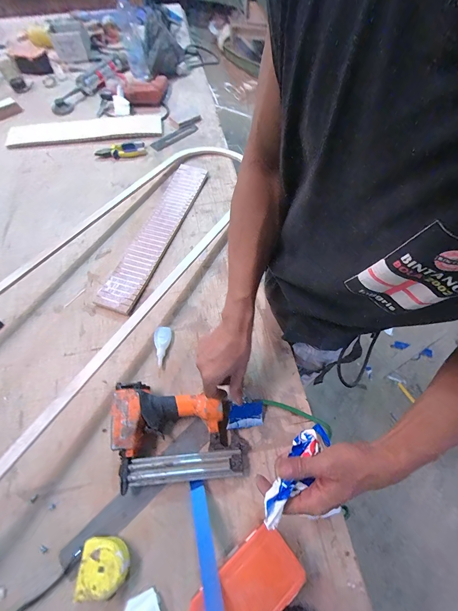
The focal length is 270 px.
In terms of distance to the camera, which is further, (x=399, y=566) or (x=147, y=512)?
(x=399, y=566)

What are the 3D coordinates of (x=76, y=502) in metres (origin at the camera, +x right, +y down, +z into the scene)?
(-0.253, 0.326, 0.440)

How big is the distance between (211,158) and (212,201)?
17.5 centimetres

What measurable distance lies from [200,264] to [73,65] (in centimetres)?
103.3

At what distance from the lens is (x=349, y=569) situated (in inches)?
15.82

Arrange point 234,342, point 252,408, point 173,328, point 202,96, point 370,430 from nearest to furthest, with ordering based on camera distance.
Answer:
point 234,342, point 252,408, point 173,328, point 202,96, point 370,430

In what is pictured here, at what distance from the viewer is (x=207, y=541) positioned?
0.396 meters

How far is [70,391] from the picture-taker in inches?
17.52

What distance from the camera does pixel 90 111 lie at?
3.128 ft

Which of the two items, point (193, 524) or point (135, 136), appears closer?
point (193, 524)

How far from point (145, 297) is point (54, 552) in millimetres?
456

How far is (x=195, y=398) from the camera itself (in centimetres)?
48.3

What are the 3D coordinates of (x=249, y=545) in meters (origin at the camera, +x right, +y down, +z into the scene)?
(0.029, 0.334, 0.370)

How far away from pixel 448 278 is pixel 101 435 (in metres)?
0.558

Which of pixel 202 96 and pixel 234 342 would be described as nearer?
pixel 234 342

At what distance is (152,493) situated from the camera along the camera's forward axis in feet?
1.469

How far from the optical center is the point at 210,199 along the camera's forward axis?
0.765m

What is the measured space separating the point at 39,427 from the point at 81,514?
160mm

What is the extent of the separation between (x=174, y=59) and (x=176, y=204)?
716 millimetres

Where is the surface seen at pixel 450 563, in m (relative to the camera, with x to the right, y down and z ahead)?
(0.824, 0.960, 0.989)

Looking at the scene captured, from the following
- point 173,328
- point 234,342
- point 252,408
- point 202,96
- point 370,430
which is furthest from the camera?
point 370,430

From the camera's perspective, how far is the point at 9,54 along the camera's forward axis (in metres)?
1.010

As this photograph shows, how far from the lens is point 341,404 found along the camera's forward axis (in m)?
1.300
